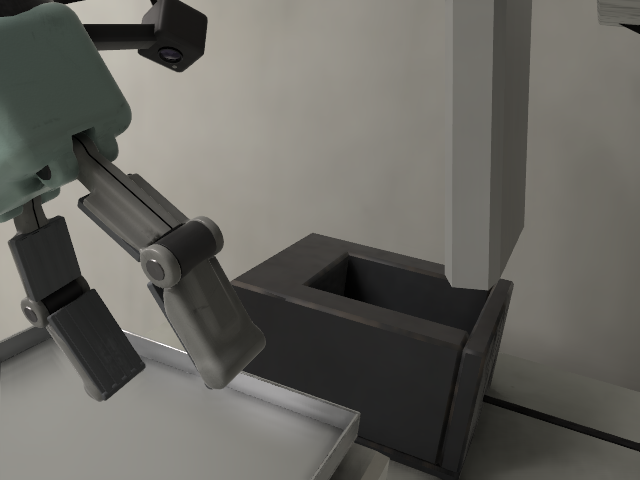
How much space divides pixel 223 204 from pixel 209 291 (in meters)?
0.83

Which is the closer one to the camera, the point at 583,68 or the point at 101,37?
the point at 101,37

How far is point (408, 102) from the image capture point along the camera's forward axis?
847 mm

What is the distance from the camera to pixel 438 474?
0.56 m

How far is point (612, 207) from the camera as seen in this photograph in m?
0.77

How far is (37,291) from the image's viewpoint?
25.1 cm

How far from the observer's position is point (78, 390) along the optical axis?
0.42m

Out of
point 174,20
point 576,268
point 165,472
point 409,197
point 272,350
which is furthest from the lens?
point 409,197

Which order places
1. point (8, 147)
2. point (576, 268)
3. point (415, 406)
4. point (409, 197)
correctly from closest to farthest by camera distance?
point (8, 147) → point (415, 406) → point (576, 268) → point (409, 197)

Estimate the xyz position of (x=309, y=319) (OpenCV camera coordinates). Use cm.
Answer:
(-1.0, 7.7, 57.9)

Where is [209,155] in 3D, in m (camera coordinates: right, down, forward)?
(-0.186, -0.142, 1.007)

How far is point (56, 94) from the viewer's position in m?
0.20

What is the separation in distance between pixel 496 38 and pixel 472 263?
0.18m

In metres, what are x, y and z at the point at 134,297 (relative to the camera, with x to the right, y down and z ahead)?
(-0.360, 0.112, 1.164)

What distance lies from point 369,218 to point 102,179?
0.73 metres

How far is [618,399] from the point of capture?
2.414 feet

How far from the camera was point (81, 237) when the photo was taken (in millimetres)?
1180

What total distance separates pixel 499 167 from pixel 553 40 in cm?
37.0

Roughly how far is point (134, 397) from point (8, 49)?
28.7cm

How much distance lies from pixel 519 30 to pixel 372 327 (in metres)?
0.29

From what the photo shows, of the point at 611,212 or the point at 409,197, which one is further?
the point at 409,197

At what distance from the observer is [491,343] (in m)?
0.55

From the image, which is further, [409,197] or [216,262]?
[409,197]
